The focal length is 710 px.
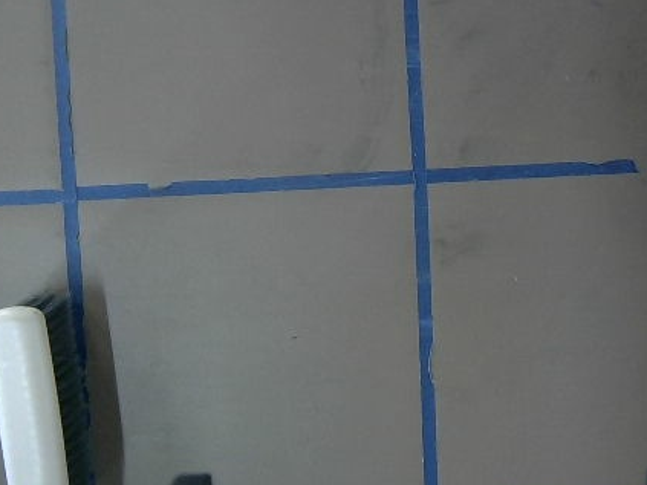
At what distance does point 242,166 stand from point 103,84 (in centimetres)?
11.0

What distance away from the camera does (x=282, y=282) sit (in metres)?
0.503

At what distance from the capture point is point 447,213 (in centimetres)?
49.1

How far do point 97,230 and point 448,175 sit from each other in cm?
24.9

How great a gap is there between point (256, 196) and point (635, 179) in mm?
267

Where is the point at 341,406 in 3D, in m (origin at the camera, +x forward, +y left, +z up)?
(0.507, -0.013, -0.117)

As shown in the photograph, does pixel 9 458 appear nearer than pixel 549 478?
Yes

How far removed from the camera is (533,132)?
483mm

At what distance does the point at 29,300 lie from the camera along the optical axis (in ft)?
1.683

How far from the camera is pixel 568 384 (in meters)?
0.496

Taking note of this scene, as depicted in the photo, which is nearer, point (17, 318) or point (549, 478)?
point (17, 318)

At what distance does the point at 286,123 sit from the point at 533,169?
17.5 centimetres

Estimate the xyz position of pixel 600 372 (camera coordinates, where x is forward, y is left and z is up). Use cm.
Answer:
(49.4, -19.8, -9.3)

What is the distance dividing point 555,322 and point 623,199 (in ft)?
0.324

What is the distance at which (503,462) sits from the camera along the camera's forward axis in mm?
503

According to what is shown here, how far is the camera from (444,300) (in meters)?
0.497

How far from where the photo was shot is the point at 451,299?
49.6 centimetres

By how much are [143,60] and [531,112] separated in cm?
27.1

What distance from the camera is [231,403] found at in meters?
0.512

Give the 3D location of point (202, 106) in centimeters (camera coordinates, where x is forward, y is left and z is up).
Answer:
(49.5, 8.3, 9.4)
